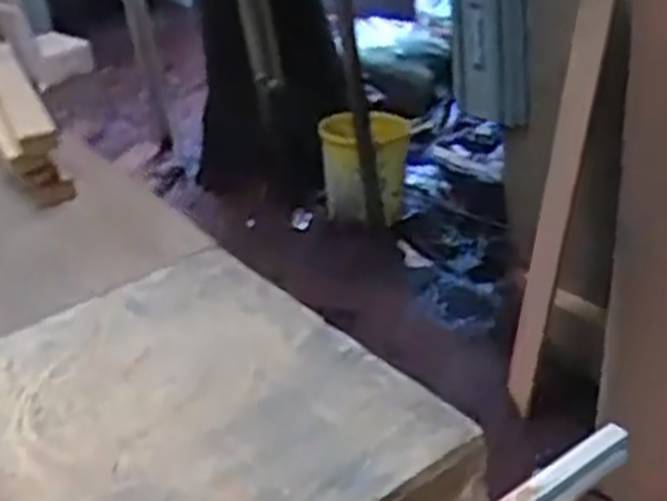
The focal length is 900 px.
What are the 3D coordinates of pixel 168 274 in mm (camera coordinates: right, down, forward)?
(-244, 37, 1362)

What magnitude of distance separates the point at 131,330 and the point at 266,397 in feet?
0.94

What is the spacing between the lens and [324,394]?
102.4cm

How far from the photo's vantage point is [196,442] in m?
0.98

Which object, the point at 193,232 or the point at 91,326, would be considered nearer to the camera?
the point at 91,326

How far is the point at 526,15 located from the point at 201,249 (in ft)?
3.35

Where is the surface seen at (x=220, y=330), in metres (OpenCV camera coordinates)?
(-0.150, 0.108, 1.214)

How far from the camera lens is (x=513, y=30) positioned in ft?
6.89

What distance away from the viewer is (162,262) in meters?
1.37

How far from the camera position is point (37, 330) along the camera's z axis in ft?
3.98

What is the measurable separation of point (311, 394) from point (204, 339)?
248 mm

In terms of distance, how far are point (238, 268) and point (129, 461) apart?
38.4 centimetres

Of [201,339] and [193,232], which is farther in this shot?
[193,232]

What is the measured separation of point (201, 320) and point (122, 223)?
0.28 metres

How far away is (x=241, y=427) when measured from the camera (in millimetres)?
986

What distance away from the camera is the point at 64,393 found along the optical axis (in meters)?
1.12

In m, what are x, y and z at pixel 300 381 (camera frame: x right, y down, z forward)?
(-0.037, 0.151, 1.032)

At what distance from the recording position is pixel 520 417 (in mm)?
2437

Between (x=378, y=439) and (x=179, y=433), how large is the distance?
0.22 m

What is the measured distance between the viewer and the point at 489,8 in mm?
2280
